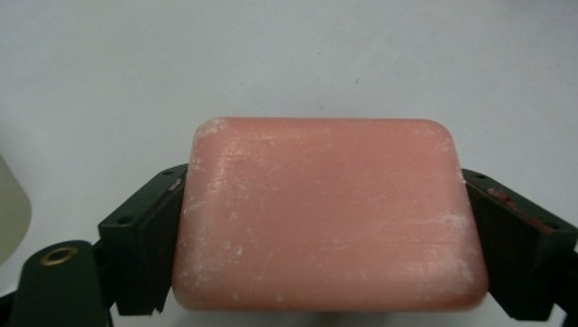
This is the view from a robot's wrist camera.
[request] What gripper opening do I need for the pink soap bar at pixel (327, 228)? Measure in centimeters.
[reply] Approx. 4.8 cm.
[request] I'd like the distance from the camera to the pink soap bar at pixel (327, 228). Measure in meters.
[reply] Approx. 0.070 m.
